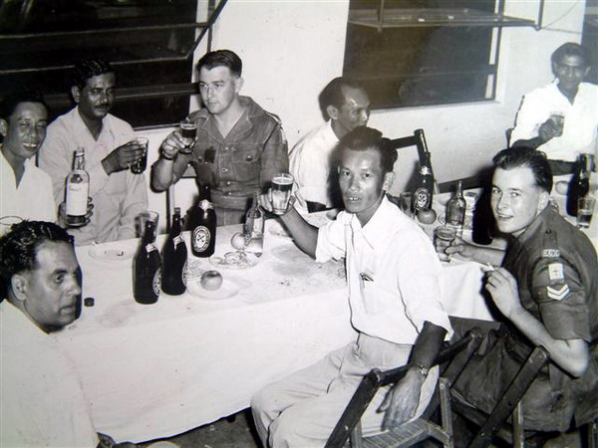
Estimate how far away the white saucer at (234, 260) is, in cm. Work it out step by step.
Endpoints: (208, 259), (260, 259)
Real span ≈ 23.7 cm
Apparent span = 260 - 208 = 52 px
Focal length ≈ 590 px
Distance = focal length * real span / apparent span = 590 * 23.7 / 52 = 268.9 cm
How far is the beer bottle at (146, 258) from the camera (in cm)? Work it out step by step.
Endpoints: (147, 213), (146, 304)
Real span ≈ 37.4 cm
Apparent span = sqrt((147 - 146)^2 + (304 - 213)^2) = 91 px
Distance = focal length * real span / apparent span = 590 * 37.4 / 91 = 242.5 cm
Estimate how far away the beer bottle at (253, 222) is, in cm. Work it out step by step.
Endpoints: (257, 195), (254, 254)
Real span ≈ 28.9 cm
Apparent span = sqrt((257 - 254)^2 + (254 - 195)^2) = 59 px
Distance = focal length * real span / apparent span = 590 * 28.9 / 59 = 289.0 cm
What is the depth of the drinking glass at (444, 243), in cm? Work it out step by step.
Endpoints: (445, 225), (443, 261)
Real span ≈ 18.7 cm
Apparent span = sqrt((445 - 443)^2 + (261 - 225)^2) = 36 px
Distance = focal length * real span / apparent span = 590 * 18.7 / 36 = 306.5 cm
